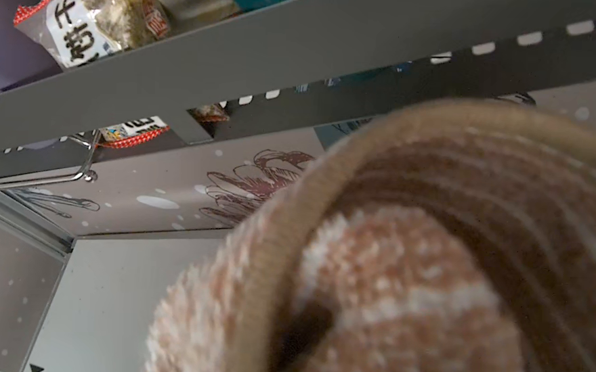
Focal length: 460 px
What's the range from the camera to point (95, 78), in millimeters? 171 millimeters
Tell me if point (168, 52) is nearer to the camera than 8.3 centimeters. No
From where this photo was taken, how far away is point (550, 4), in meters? 0.121 meters
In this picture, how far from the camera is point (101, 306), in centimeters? 64.8 centimeters
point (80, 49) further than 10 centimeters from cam Yes
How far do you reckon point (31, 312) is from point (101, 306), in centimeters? 18.8 centimeters
